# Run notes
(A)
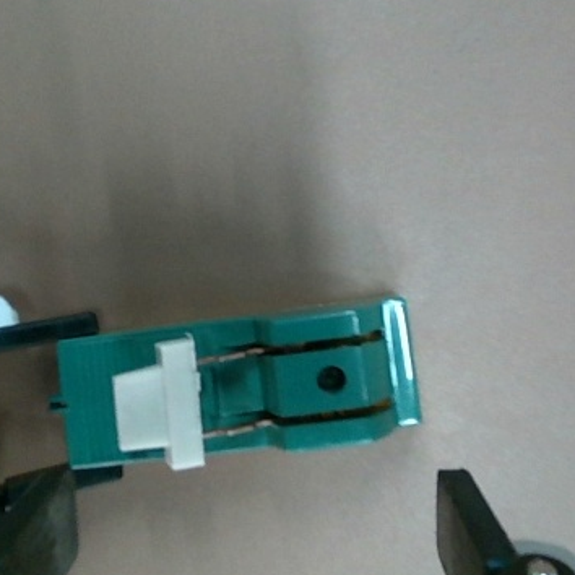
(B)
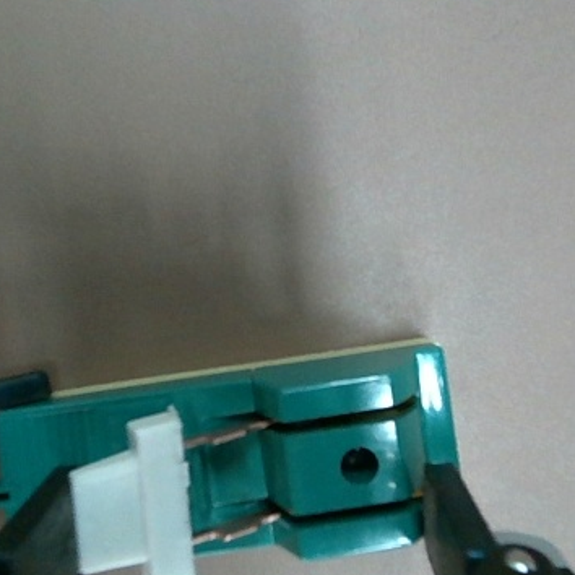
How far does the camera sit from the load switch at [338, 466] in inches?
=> 5.7 inches
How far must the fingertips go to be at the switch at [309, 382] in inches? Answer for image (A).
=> 1.6 inches
